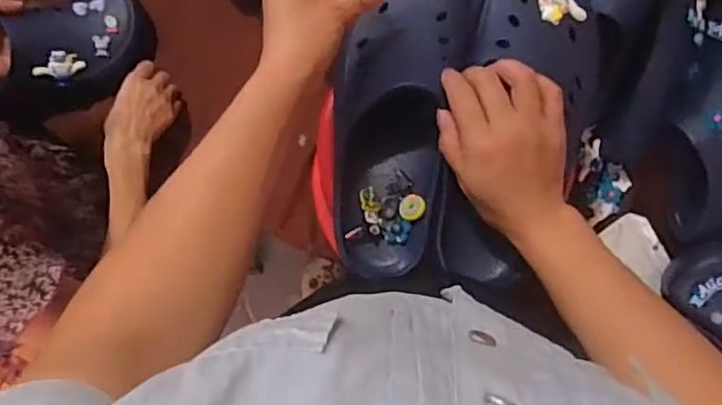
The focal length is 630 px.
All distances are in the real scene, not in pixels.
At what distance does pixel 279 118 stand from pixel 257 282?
1.056 metres

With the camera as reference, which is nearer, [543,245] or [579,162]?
[543,245]

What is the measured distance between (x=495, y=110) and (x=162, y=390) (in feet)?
1.100

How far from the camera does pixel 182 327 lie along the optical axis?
387mm

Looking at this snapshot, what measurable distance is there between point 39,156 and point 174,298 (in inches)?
17.46

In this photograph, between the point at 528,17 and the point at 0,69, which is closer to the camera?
the point at 528,17

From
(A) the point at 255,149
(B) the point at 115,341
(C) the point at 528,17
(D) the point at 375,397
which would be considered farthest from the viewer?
(C) the point at 528,17

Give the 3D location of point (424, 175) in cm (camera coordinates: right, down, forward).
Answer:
(5.8, -2.4, 56.7)

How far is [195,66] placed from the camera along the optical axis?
0.894 metres

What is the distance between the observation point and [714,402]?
40.8 centimetres

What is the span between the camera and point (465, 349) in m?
0.303

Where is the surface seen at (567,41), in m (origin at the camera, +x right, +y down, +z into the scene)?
(0.184, -0.143, 0.555)

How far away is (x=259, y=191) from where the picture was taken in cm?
42.4

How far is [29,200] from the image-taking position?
691mm

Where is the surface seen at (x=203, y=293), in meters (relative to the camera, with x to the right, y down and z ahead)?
(-0.098, 0.057, 0.397)

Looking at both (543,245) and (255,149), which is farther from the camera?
(543,245)

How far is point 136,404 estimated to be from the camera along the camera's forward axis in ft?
0.744

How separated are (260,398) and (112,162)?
0.588m

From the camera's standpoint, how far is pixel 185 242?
39.9cm

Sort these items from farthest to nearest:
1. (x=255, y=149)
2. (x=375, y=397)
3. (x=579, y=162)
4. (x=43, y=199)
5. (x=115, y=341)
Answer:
(x=579, y=162), (x=43, y=199), (x=255, y=149), (x=115, y=341), (x=375, y=397)

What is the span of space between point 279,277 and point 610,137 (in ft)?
2.861

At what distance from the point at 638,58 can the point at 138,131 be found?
615mm

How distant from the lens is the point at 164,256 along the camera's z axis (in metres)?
0.393
